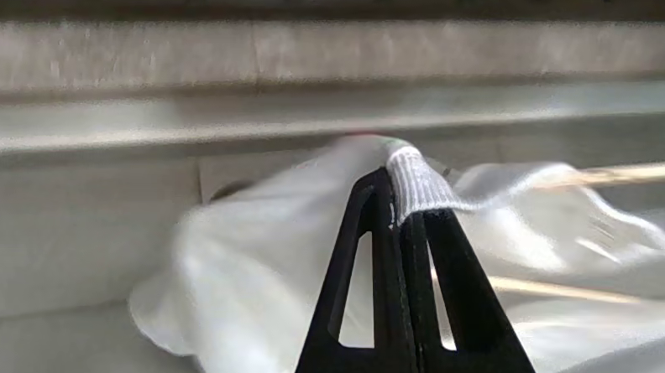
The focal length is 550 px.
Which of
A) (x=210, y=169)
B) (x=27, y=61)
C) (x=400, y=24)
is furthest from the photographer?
(x=210, y=169)

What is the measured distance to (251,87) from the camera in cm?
76.7

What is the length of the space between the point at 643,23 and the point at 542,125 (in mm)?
261

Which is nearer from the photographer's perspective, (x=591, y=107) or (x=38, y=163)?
(x=38, y=163)

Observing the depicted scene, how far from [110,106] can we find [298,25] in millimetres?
301

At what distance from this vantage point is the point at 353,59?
800 mm

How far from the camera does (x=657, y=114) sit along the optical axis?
1173 millimetres

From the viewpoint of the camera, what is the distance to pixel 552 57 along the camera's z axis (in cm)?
88.0

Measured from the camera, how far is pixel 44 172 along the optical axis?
929mm

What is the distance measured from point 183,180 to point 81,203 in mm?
171

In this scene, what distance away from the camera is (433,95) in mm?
906

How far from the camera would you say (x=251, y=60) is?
0.765 meters

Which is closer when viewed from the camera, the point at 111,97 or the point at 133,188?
the point at 111,97

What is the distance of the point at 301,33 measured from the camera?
79.6 cm

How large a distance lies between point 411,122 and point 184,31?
0.448 meters

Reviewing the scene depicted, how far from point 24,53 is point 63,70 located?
0.169ft

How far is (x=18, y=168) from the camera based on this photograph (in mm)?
914

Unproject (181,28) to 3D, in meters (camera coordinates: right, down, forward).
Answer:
(-0.207, -0.217, 0.757)

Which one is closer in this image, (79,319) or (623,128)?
(79,319)

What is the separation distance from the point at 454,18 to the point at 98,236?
26.69 inches

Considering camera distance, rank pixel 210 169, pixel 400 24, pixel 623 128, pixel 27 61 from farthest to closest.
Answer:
pixel 623 128, pixel 210 169, pixel 400 24, pixel 27 61

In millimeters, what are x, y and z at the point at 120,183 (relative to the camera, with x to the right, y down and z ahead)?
(-368, -5, 951)

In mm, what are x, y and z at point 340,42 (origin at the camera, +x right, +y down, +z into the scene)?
(11, -211, 805)
